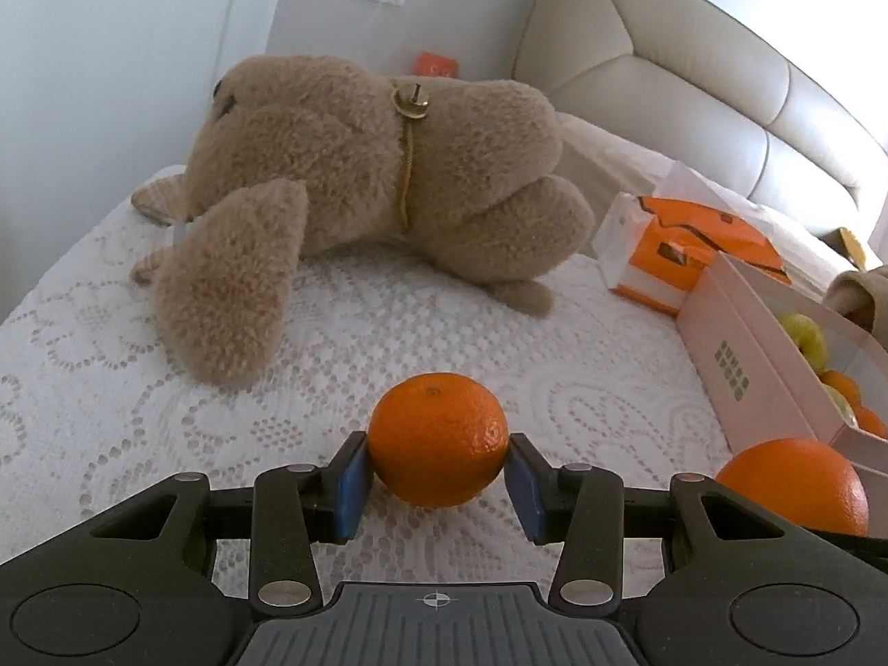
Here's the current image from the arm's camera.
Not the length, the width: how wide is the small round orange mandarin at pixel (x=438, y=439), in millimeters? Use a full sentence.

For the small round orange mandarin at pixel (x=438, y=439), the width is 38 mm.

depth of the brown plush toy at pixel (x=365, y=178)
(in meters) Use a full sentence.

Measured from the camera, the brown plush toy at pixel (x=365, y=178) is 0.223 m away.

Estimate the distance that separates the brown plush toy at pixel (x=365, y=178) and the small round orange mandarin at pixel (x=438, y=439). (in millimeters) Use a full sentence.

In the real scene, the brown plush toy at pixel (x=365, y=178) and the small round orange mandarin at pixel (x=438, y=439) are separated by 139 mm, point to point.

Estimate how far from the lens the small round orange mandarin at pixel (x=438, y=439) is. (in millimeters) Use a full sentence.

From where the picture was taken, the small round orange mandarin at pixel (x=438, y=439) is about 126 mm away.

